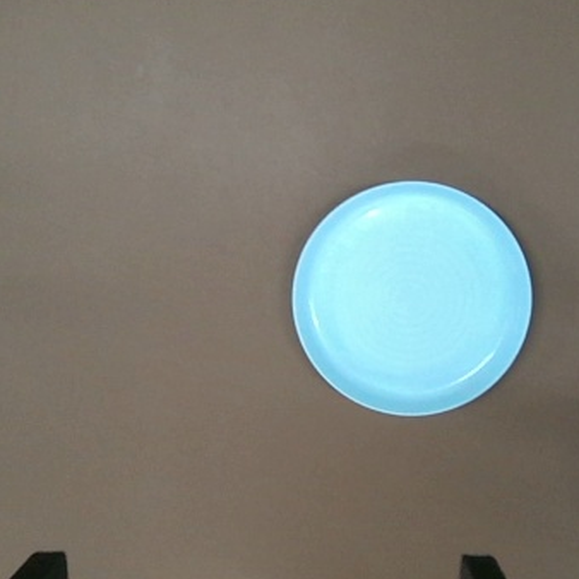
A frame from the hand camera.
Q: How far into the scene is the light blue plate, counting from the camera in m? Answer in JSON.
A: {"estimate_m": 0.531}
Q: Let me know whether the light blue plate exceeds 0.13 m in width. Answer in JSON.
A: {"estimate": true}
